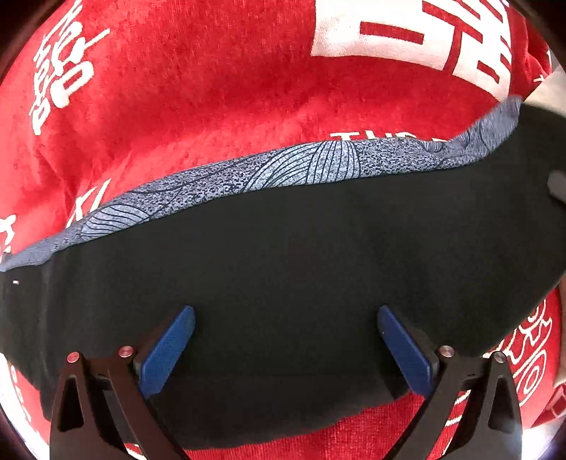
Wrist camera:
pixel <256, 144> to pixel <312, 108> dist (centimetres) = 7.3
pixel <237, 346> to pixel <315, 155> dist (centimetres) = 12.3
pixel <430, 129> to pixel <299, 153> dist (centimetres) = 17.9
